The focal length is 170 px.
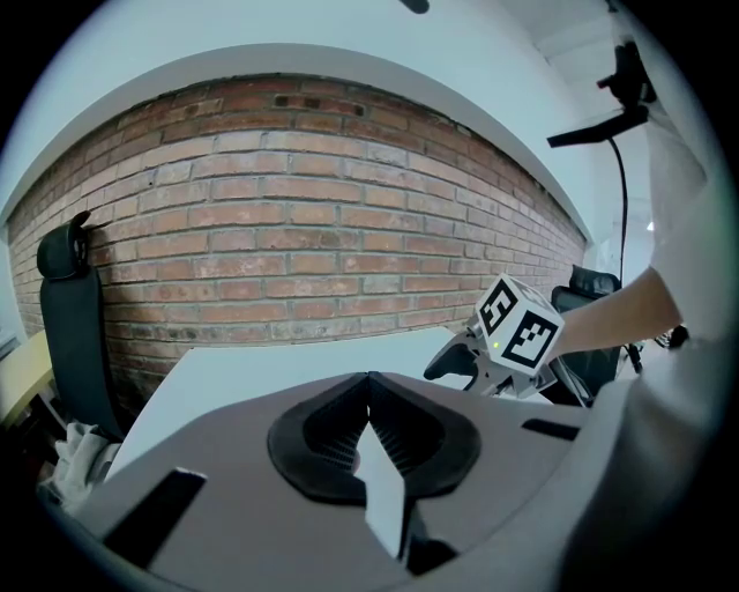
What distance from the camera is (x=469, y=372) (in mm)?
244

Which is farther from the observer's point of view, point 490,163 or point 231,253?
point 490,163

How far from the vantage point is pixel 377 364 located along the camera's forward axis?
0.406 metres

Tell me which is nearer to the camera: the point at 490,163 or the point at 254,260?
the point at 254,260

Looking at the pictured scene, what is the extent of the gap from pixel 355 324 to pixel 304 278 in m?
0.192

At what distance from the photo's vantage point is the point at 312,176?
35.2cm

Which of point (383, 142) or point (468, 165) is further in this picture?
point (468, 165)

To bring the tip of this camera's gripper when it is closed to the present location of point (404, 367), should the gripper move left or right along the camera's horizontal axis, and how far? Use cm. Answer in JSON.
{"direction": "right", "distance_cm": 8.4}

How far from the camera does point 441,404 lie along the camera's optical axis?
2.65 inches

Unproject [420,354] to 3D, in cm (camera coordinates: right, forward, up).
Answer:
(14.8, 45.6, -17.0)

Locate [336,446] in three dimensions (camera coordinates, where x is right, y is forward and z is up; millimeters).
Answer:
(-16, 71, -79)

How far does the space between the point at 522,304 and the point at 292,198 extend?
448mm

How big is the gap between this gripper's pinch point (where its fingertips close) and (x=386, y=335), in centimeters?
43.5

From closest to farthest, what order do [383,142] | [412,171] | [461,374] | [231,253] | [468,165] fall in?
[461,374] → [231,253] → [383,142] → [412,171] → [468,165]

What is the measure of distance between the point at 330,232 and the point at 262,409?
1.300 ft

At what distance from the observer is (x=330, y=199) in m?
0.382

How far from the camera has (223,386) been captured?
0.893ft

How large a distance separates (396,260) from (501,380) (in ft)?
1.271

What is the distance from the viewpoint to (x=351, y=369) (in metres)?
0.384

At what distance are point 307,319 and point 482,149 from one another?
83.5cm

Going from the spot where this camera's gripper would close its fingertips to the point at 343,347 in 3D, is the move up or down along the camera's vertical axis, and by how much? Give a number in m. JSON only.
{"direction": "down", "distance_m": 0.097}

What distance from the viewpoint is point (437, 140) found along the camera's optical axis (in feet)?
1.344

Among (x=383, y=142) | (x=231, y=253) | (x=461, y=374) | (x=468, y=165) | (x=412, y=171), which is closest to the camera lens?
(x=461, y=374)

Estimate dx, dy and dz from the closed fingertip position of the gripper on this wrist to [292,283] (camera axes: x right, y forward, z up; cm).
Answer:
(-19.2, 30.0, 7.6)

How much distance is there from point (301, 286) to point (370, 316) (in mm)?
208

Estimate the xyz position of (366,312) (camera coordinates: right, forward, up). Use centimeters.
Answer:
(-0.2, 49.5, -5.7)

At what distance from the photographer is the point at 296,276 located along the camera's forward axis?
1.338 ft
